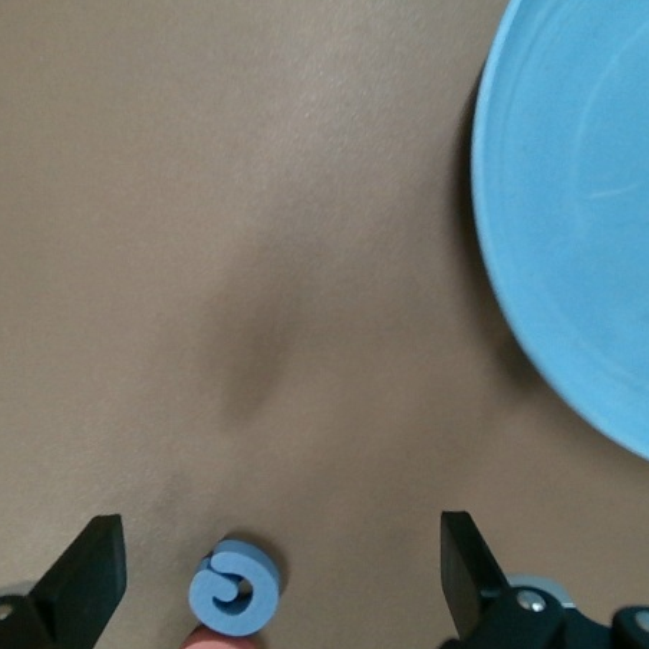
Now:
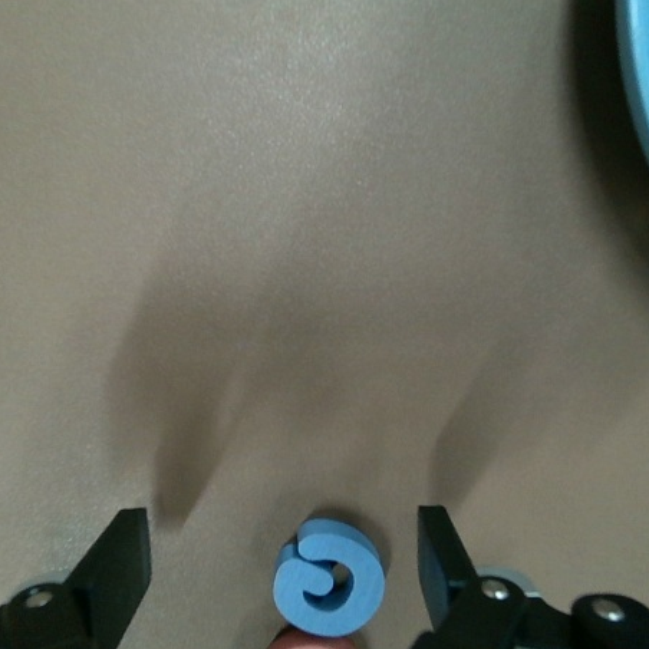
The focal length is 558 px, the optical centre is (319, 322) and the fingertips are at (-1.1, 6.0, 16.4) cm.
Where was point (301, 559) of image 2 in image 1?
[212, 571]
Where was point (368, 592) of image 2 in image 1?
[264, 602]
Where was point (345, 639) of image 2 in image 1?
[245, 639]
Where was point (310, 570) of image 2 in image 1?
[219, 580]
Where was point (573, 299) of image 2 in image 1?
[446, 376]
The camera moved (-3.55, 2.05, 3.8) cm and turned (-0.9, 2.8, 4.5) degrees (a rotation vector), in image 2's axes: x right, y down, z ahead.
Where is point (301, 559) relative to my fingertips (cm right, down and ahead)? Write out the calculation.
In image 1: (212, 571)
Lens distortion: small
Corrected for the turn = (212, 571) rotated by (0.9, -2.8, -4.5) degrees = (204, 572)
Shift in x = 204 − 301 = -97 px
Pixels from centre = 204 − 319 = -115 px
Depth = (focal length × move right − pixels from centre × move ahead) ÷ shift = (558 × (-3.55) − (-115) × 3.8) ÷ (-97) = (-1980.9 − (-437)) ÷ (-97) = -1543.9 ÷ (-97) = 15.9 cm
Right of the camera = (x − centre x) × depth ÷ focal length = (301 − 319) × 15.9 ÷ 558 = -0.5 cm
Down from the camera = (y − centre y) × depth ÷ focal length = (559 − 322) × 15.9 ÷ 558 = 6.8 cm
Offset = (right, down, depth) − fingertips = (-0.5, 6.8, 15.9) − (-1.1, 6.0, 16.4) = (0.6, 0.8, -0.5) cm
If I closed now, would that point be between the fingertips? yes
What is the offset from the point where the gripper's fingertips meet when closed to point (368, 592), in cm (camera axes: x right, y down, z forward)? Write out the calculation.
In image 1: (264, 602)
Lens distortion: small
Corrected for the turn = (264, 602) rotated by (0.9, -2.8, -4.5) degrees = (259, 597)
Shift in x = 259 − 368 = -109 px
Pixels from centre = 259 − 319 = -60 px
Depth = (focal length × move right − pixels from centre × move ahead) ÷ shift = (558 × (-3.55) − (-60) × 3.8) ÷ (-109) = (-1980.9 − (-228)) ÷ (-109) = -1752.9 ÷ (-109) = 16.1 cm
Right of the camera = (x − centre x) × depth ÷ focal length = (368 − 319) × 16.1 ÷ 558 = 1.4 cm
Down from the camera = (y − centre y) × depth ÷ focal length = (592 − 322) × 16.1 ÷ 558 = 7.8 cm
Offset = (right, down, depth) − fingertips = (1.4, 7.8, 16.1) − (-1.1, 6.0, 16.4) = (2.5, 1.8, -0.3) cm
If I closed now, would that point be between the fingertips? no
